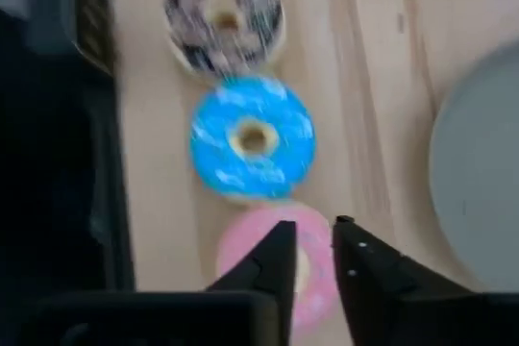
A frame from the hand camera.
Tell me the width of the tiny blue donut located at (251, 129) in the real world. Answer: About 0.079 meters.
